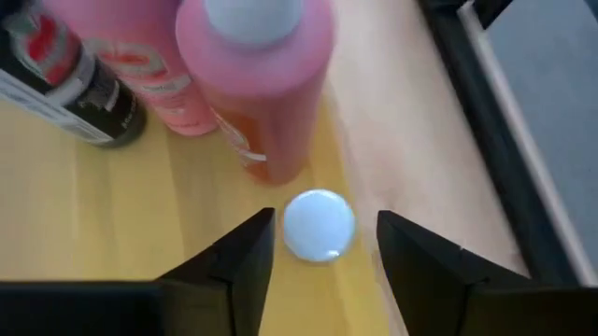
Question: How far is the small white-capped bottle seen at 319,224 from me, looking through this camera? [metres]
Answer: around 0.114 m

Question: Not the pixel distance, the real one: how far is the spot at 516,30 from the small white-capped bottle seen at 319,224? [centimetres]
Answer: around 170.3 cm

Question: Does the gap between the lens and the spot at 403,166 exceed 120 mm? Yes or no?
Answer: yes

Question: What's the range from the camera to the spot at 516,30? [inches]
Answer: around 53.4 in

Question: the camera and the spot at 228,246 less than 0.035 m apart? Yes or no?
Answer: no

